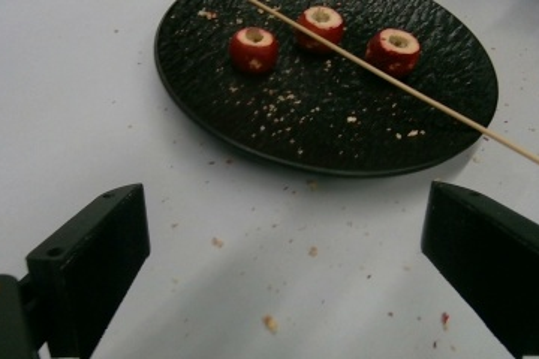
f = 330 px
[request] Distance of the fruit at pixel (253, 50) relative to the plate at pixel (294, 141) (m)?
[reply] Looks like 0.065 m.
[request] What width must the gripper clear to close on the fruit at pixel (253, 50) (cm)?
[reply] Maybe 2.9 cm.
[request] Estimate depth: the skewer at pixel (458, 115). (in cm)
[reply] It's about 17.1 cm away.
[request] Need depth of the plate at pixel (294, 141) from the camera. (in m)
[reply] Roughly 0.163 m.
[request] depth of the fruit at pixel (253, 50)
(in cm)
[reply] 18.9 cm, roughly.
